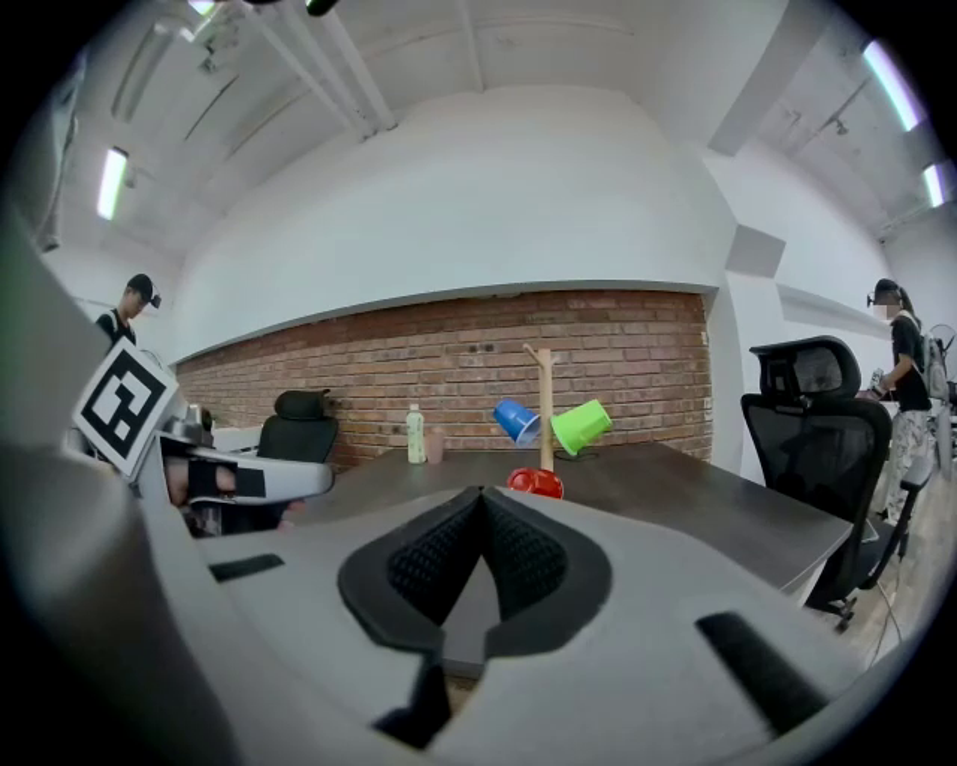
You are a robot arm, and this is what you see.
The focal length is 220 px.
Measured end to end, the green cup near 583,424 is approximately 82 mm.
